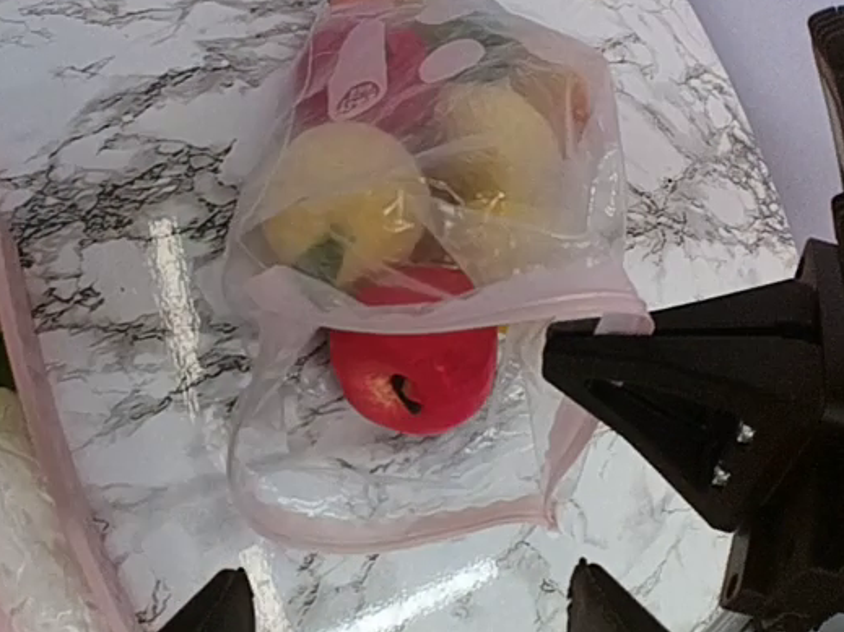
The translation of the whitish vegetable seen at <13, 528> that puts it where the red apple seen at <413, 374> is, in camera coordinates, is 15 cm right, 5 cm up and 7 cm forward.
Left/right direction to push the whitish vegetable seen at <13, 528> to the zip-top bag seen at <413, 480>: right.
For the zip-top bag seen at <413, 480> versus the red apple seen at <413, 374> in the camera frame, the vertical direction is down.
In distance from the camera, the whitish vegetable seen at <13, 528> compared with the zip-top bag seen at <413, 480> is closer.
